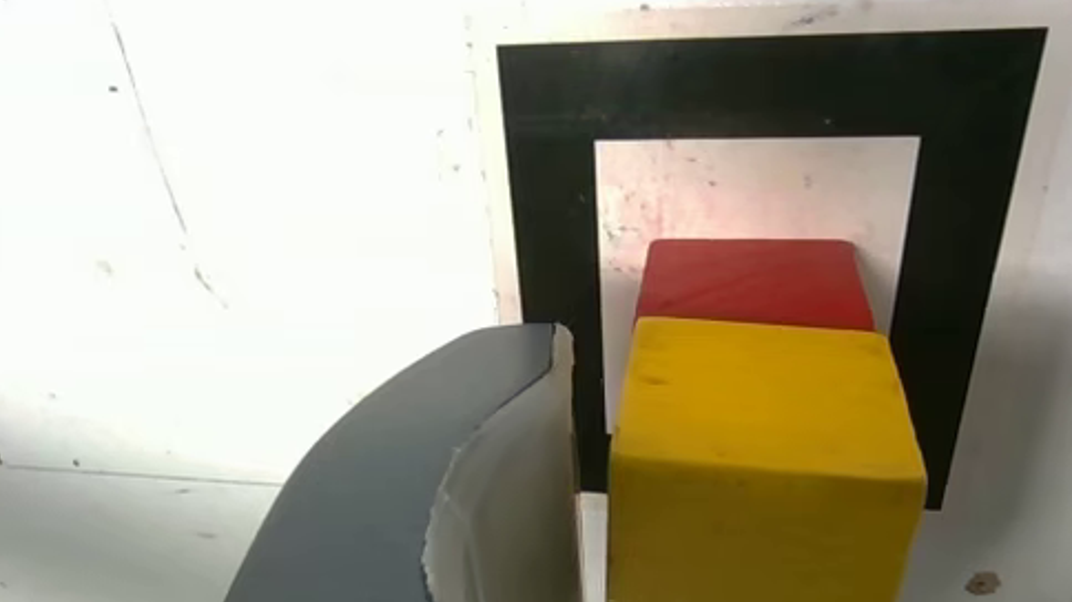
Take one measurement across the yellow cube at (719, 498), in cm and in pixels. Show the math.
Real size ≈ 4.0 cm
Edges: (611, 489), (917, 515)
Apparent size = sqrt((917 - 611)^2 + (515 - 489)^2) = 307 px
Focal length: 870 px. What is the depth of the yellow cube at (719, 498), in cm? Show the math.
Distance from the camera = focal length * real size / apparent size = 870 * 4.0 / 307 = 11.3 cm
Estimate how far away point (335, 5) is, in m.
0.164
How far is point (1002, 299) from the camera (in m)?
0.174
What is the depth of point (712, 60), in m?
0.158
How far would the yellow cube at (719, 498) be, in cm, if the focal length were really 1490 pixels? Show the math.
Distance from the camera = focal length * real size / apparent size = 1490 * 4.0 / 307 = 19.4 cm
